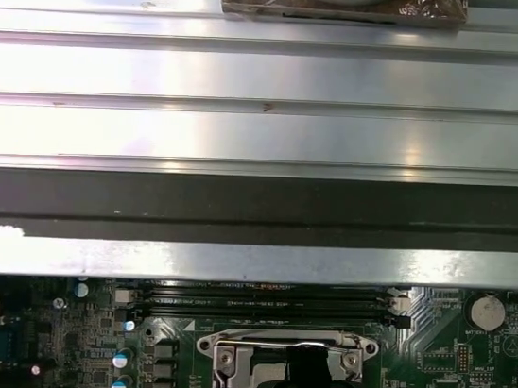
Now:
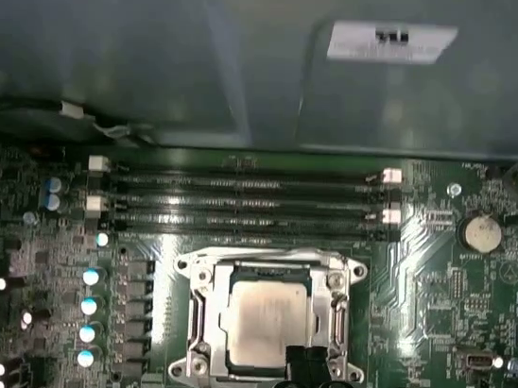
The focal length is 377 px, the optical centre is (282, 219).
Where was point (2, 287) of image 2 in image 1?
[36, 372]
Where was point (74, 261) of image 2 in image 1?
[102, 343]
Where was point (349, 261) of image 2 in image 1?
[361, 340]
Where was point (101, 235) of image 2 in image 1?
[129, 322]
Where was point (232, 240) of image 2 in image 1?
[251, 321]
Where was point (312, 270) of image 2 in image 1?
[327, 351]
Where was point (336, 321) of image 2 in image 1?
out of view
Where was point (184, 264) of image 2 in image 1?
[207, 344]
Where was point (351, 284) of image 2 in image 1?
[363, 361]
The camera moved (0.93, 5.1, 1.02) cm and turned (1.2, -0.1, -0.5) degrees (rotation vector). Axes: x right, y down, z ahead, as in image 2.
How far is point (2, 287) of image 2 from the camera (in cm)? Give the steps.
Same point in image 1: (36, 372)
Lens distortion: small
With the camera's turn undone = (36, 372) rotated by (-1.2, 0.1, 0.5) degrees = (33, 379)
Parallax in y = 379 - 287 = 92 px
Pixels from centre = 379 - 219 = 160 px
Depth = (focal length * move down - pixels from centre * move ahead) / parallax = (377 * 5.1 - 160 * 1.02) / 92 = (1922.7 - 163.2) / 92 = 1759.5 / 92 = 19.1 cm
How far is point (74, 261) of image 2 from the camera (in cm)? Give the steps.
Same point in image 1: (102, 343)
Lens distortion: small
With the camera's turn undone = (102, 343) rotated by (-1.2, 0.1, 0.5) degrees = (100, 350)
Parallax in y = 350 - 261 = 89 px
Pixels from centre = 350 - 219 = 131 px
Depth = (focal length * move down - pixels from centre * move ahead) / parallax = (377 * 5.1 - 131 * 1.02) / 89 = (1922.7 - 133.62) / 89 = 1789.08 / 89 = 20.1 cm
